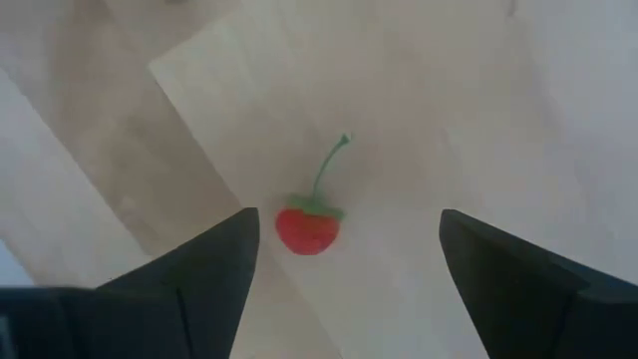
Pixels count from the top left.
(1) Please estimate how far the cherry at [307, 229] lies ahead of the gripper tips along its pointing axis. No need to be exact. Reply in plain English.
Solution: Close to 3 centimeters.
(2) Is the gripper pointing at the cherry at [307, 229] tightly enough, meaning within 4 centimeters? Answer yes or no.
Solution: Yes
